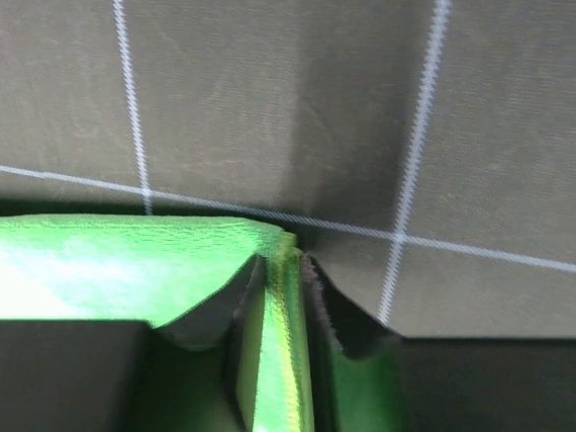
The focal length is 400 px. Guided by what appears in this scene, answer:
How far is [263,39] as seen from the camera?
124mm

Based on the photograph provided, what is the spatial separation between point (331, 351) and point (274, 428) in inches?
5.83

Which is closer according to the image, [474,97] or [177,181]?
[474,97]

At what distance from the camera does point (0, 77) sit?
6.37 inches

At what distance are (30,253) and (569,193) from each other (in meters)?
0.219

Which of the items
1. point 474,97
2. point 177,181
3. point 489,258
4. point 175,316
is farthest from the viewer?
point 175,316

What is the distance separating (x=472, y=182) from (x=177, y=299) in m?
0.129

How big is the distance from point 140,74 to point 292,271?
91 mm

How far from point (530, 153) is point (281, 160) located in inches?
3.06

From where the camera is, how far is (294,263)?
14.9 cm

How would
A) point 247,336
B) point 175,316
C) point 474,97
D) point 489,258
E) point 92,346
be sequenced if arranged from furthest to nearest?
point 175,316 > point 489,258 > point 474,97 > point 247,336 > point 92,346

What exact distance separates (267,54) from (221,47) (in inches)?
0.62

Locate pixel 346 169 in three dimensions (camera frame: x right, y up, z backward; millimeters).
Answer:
(20, 16, -135)

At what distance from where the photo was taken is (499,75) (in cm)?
10.9

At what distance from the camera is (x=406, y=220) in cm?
13.7

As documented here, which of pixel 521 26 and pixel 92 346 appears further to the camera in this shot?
pixel 521 26

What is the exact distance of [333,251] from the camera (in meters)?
0.151

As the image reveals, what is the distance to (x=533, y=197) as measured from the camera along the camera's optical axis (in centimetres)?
12.1

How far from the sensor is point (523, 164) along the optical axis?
117 millimetres

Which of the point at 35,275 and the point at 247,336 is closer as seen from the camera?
the point at 247,336

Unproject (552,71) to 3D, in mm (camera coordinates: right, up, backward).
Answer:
(71, 39, -105)

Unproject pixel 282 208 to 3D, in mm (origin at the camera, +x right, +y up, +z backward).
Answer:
(-2, 3, -150)

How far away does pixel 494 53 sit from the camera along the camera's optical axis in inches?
4.21
